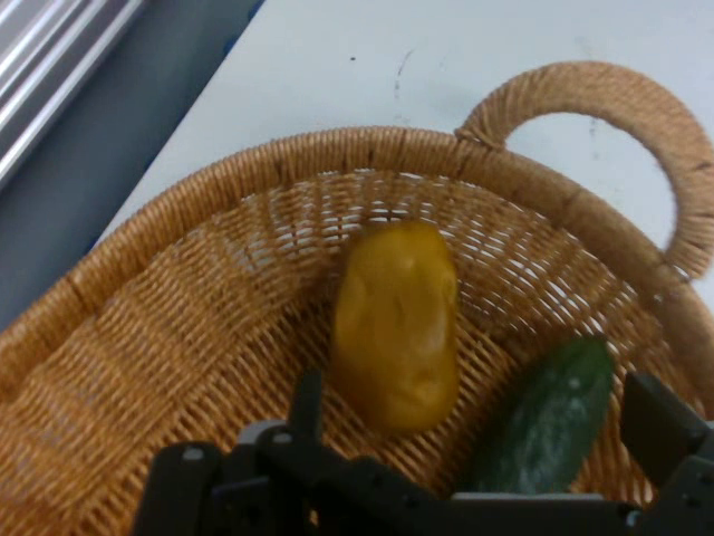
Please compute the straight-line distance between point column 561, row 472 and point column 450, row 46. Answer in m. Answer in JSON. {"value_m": 0.27}
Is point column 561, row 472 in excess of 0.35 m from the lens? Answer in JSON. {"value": false}
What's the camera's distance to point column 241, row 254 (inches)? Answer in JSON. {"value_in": 12}
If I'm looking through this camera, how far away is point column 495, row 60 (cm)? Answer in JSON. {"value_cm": 41}
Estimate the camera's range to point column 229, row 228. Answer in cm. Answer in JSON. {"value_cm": 30}
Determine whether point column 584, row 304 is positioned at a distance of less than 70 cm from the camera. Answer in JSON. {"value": true}
